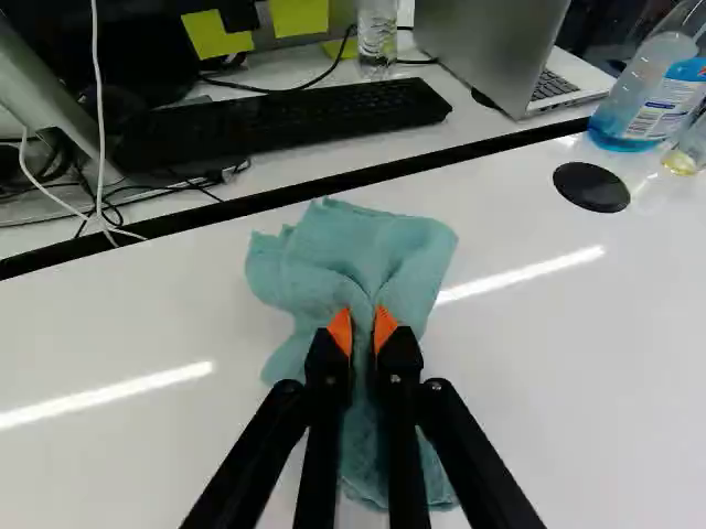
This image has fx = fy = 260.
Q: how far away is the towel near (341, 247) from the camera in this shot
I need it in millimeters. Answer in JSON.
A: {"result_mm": 191}
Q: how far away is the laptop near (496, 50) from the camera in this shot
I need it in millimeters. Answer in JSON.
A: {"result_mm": 359}
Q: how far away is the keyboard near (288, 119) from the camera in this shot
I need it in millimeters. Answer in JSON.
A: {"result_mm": 348}
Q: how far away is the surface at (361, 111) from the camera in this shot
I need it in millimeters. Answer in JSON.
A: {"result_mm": 360}
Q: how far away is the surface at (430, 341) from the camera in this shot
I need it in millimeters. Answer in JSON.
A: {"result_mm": 231}
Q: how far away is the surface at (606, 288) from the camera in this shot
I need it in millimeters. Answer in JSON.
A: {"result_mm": 255}
